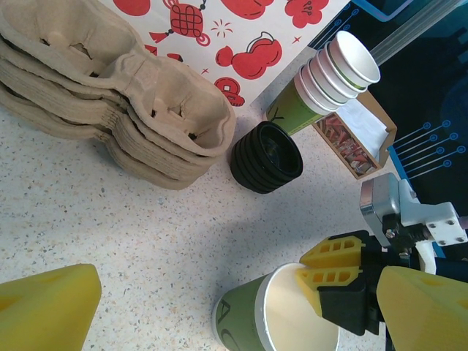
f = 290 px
- How far forward until the jaws are level with the cup at pixel column 295, row 109 in m? Answer in a sentence.
- I'd say 0.376 m.
- Left or right: which way must the jaws travel to line up with the cup at pixel column 295, row 109? Tell me briefly.
- Hmm, right.
